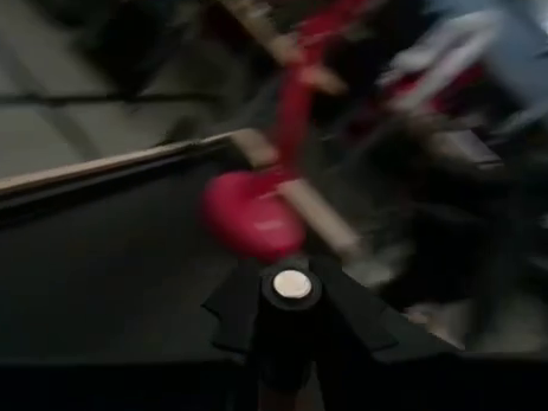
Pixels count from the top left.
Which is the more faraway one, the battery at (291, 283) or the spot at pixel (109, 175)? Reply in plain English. The spot at pixel (109, 175) is further away.
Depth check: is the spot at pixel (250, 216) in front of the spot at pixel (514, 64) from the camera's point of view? Yes
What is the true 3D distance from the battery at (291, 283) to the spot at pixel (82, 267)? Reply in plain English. About 29 cm apart.
